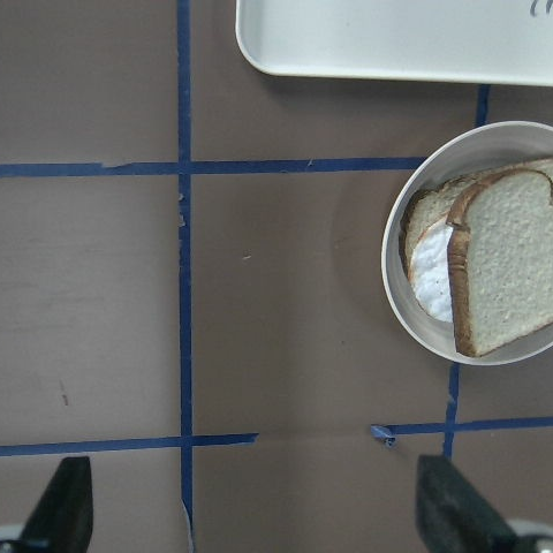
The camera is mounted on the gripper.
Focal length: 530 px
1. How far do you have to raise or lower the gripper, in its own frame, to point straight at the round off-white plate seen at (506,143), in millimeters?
134 mm up
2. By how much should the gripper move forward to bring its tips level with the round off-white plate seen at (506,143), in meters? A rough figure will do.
0.28 m
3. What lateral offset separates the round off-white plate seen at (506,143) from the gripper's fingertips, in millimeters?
221 mm to the right
